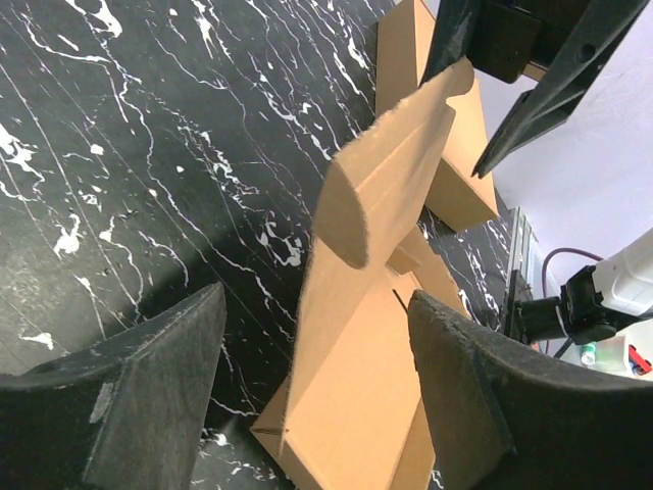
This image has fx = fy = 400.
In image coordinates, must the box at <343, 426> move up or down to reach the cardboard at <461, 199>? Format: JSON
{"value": "up"}

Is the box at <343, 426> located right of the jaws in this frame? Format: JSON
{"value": true}

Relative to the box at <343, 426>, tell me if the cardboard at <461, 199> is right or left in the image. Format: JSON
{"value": "right"}

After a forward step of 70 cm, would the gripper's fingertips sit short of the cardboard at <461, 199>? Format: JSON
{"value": false}

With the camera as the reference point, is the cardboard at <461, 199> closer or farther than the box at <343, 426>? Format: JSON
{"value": "farther"}

